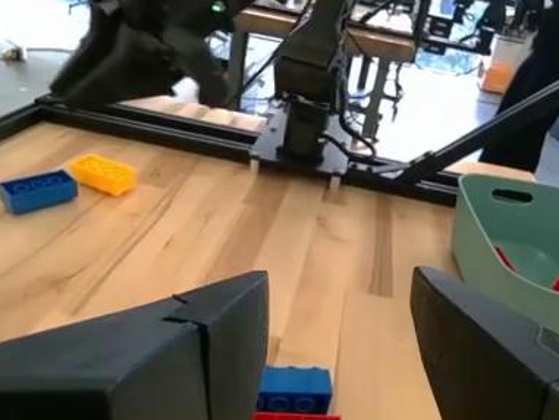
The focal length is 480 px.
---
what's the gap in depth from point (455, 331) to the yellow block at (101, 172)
Approx. 0.444 m
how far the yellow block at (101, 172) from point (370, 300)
Approx. 0.317 m
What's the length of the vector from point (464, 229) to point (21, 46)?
Approx. 3.931 m
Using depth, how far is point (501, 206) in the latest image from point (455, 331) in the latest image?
Approx. 0.497 m
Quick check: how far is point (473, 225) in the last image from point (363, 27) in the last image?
Approx. 1.589 m
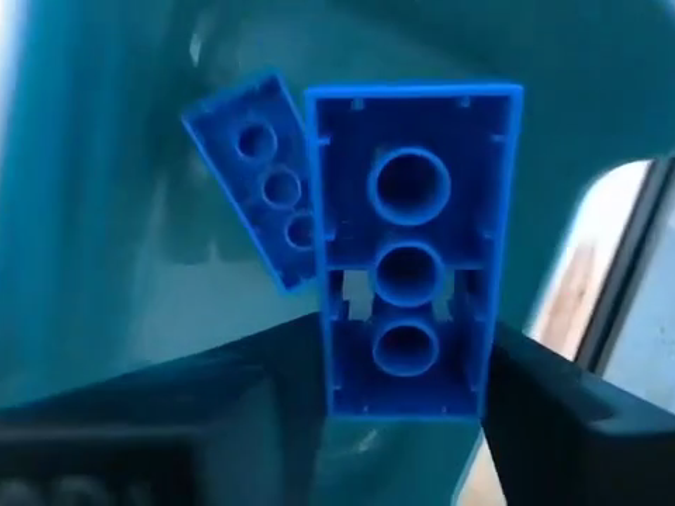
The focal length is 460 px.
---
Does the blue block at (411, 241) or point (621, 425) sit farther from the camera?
The blue block at (411, 241)
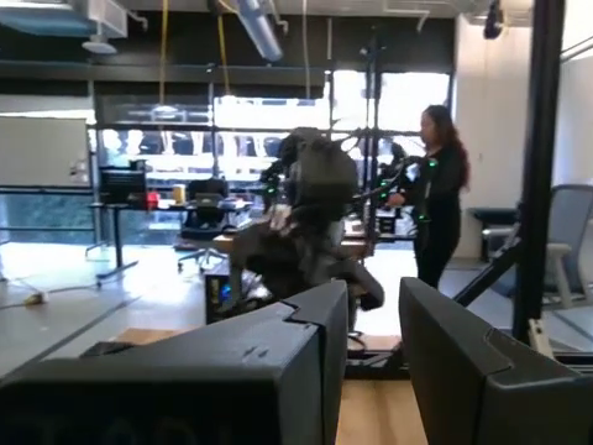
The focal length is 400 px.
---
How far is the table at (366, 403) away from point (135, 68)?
Approx. 4.806 m
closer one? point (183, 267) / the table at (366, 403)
The table at (366, 403)
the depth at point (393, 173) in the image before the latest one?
Approx. 0.085 m
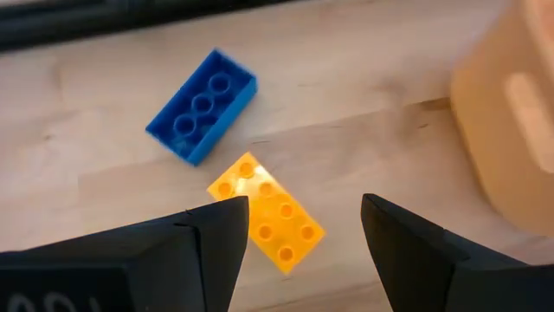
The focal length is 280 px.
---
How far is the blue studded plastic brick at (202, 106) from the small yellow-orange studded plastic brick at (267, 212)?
Approx. 0.076 m
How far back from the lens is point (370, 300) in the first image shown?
Approx. 0.429 m
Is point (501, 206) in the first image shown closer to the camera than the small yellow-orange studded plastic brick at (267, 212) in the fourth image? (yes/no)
No
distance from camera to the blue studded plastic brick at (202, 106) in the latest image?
Approx. 0.171 m
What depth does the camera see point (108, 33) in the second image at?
Approx. 0.143 m
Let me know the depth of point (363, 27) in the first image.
Approx. 1.834 m
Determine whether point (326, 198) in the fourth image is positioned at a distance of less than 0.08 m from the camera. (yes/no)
No
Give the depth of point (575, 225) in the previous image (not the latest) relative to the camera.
Approx. 2.204 m
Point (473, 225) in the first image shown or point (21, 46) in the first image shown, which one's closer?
Point (473, 225) in the first image shown
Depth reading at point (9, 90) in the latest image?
Approx. 0.188 m
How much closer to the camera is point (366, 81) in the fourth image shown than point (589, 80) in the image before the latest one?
3.526 m
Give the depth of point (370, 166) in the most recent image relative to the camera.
Approx. 0.186 m
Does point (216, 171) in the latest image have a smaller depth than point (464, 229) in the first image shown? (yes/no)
Yes
